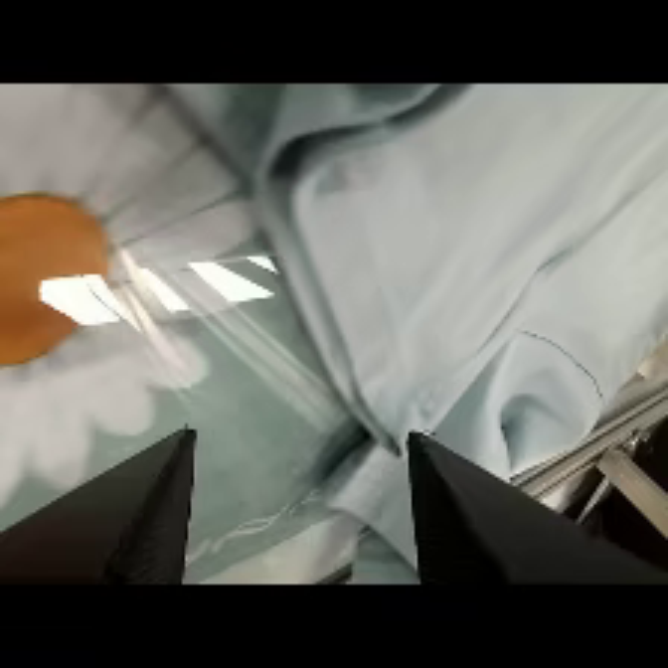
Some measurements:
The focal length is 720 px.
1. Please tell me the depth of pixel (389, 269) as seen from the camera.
23.3cm
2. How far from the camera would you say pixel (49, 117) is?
13.0cm
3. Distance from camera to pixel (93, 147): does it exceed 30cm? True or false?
false
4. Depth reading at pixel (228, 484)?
24.1cm
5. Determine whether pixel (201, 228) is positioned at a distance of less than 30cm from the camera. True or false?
true
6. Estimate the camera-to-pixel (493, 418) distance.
35.8cm
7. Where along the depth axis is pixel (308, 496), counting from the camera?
28.3cm
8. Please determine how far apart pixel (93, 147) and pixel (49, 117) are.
1.1cm
